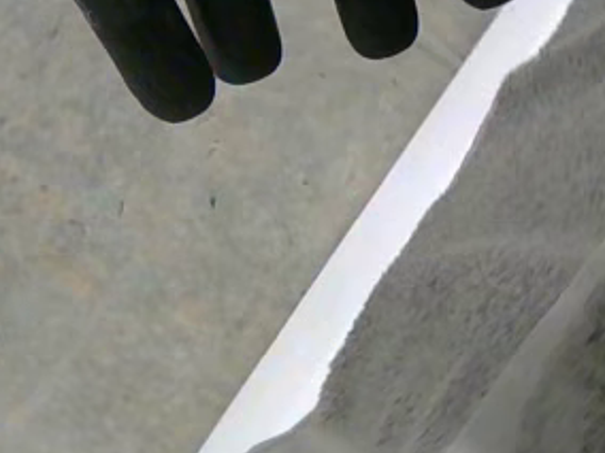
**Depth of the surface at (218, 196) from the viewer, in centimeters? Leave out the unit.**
65.9

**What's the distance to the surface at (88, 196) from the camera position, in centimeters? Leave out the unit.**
64.4

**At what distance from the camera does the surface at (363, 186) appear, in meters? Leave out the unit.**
0.676

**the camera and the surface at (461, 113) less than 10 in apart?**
Nope.

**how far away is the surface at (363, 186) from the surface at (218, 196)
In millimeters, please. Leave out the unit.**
113

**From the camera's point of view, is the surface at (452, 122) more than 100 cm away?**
Nope.

